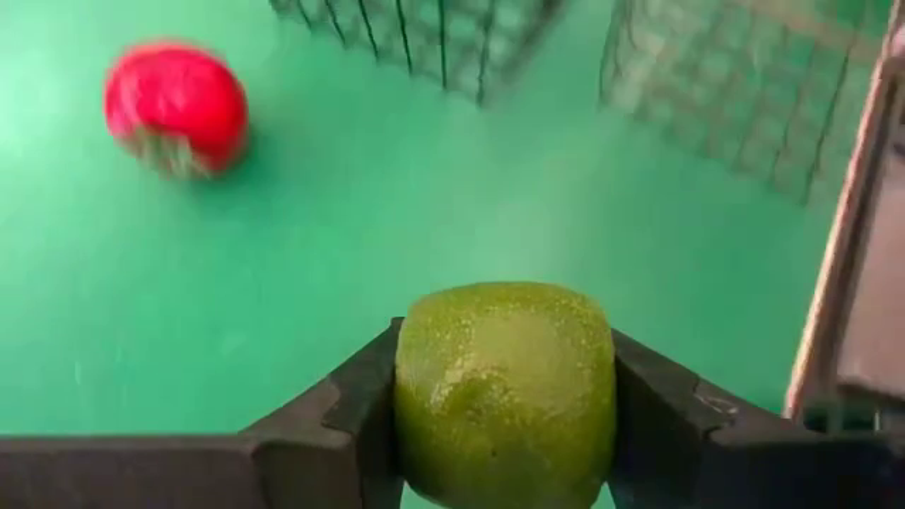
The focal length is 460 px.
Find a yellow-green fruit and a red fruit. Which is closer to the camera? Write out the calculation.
Yellow-green fruit: at (504, 403), depth ~ 7.1 cm
Red fruit: at (174, 96), depth ~ 22.2 cm
Comparison: 7.1 < 22.2
Answer: yellow-green fruit
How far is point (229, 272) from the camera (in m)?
0.262
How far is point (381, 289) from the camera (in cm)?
26.6
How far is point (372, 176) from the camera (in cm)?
28.3
